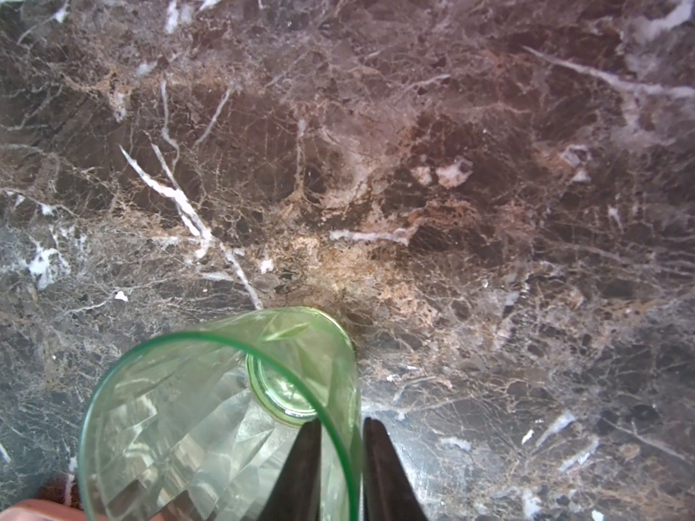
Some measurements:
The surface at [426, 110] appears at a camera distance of 15 cm.
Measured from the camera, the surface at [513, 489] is 15 cm away.
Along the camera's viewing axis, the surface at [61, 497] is 20 cm out.
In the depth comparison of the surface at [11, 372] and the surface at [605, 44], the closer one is the surface at [605, 44].
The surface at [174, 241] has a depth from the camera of 17 cm.
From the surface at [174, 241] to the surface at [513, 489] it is 23 cm.
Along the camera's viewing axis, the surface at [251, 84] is 16 cm out.
